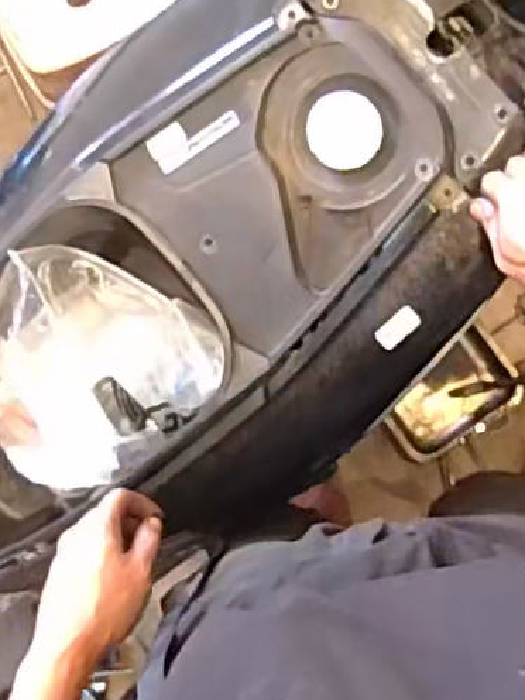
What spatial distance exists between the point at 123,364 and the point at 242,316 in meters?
0.147

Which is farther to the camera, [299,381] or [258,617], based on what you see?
[299,381]

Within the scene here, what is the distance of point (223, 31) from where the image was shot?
0.669m

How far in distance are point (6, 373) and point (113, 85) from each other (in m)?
0.279

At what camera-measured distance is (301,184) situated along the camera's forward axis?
666 millimetres

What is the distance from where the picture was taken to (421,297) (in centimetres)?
66.5

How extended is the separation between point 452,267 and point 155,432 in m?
0.309

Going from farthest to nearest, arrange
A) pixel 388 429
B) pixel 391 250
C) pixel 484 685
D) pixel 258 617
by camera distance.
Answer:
pixel 388 429 > pixel 391 250 > pixel 258 617 > pixel 484 685

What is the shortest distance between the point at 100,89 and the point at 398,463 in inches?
35.88

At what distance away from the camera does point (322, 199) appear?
0.664 m

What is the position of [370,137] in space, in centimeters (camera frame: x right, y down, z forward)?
(8.1, -15.9, 63.5)

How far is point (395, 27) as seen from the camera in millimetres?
661

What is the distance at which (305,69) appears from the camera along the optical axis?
64.9 centimetres

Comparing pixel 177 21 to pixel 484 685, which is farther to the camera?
pixel 177 21

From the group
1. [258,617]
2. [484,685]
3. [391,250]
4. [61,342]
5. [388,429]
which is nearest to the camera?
[484,685]

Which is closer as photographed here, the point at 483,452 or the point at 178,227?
the point at 178,227

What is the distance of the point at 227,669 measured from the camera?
376 mm

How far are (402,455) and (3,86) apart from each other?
3.022 ft

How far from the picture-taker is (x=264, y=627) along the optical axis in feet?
1.301

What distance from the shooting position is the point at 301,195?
66.8 cm

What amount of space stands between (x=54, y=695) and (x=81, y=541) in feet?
0.376

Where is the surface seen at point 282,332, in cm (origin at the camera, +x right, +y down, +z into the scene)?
(1.7, -1.5, 69.2)

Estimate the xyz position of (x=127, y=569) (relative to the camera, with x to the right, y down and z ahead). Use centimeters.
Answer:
(-9.2, 14.9, 61.0)
